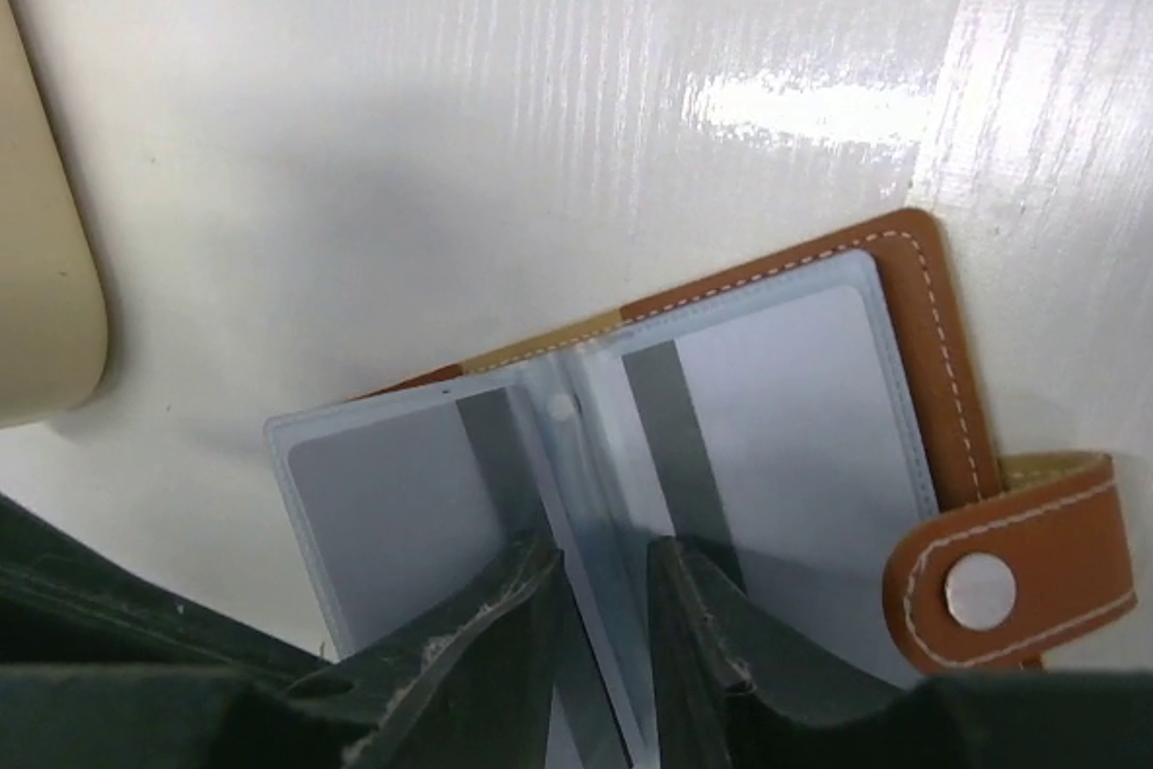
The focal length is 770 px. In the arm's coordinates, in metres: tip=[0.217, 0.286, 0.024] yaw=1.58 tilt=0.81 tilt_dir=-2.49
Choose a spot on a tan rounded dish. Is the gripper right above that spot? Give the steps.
Tan rounded dish: pixel (37, 246)
Where the gripper would land: (625, 536)
Error right in the image ≈ -0.206 m
Error up in the image ≈ 0.058 m
Image right, in the arm's axes = (cos(yaw), sin(yaw)) = (cos(1.58), sin(1.58)) = (-0.009, 1.000)
Image up, in the arm's axes = (-sin(yaw), cos(yaw)) = (-1.000, -0.009)
Move = error right * image right + error up * image up = -0.206 * (-0.009, 1.000) + 0.058 * (-1.000, -0.009) = (-0.056, -0.207) m
Target = tip + move = (0.217, 0.286) + (-0.056, -0.207) = (0.161, 0.079) m
Length of the move = sqrt((-0.056)^2 + (-0.207)^2) = 0.214 m
Lined up (within 0.02 m)? 0.214 >= 0.02, so no
